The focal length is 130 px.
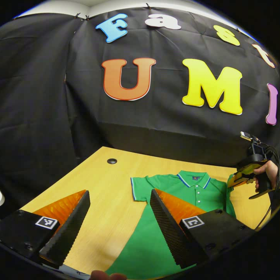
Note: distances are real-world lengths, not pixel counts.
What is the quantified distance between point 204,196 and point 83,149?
763 mm

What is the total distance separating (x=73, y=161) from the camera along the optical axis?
762 millimetres

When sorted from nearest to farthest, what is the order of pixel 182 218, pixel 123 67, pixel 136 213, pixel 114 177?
pixel 182 218, pixel 136 213, pixel 114 177, pixel 123 67

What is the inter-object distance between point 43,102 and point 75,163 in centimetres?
52.4

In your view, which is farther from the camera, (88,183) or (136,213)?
(88,183)

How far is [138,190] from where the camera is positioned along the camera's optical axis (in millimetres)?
424

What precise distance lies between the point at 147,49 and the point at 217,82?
0.414 meters

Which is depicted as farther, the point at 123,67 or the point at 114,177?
the point at 123,67

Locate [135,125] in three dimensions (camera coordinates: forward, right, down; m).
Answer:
(0.657, -0.021, -0.086)

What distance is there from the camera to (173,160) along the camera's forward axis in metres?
0.682

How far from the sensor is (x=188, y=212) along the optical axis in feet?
0.291

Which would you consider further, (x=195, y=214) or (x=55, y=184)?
(x=55, y=184)

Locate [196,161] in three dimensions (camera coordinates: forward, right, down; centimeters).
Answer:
(65.4, 32.8, 13.4)

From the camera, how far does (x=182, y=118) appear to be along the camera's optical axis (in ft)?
1.929

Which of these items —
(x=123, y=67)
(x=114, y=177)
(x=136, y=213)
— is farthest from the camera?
(x=123, y=67)

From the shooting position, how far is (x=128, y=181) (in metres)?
0.477

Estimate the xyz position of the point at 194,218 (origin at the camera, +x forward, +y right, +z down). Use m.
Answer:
(0.070, 0.045, 0.067)

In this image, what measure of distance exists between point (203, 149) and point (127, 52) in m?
0.736

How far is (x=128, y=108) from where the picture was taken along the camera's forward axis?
0.636 m

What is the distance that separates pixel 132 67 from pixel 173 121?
39.1cm

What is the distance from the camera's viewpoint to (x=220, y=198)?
1.195 feet

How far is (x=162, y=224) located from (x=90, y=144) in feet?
2.487

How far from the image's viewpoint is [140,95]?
1.985 ft
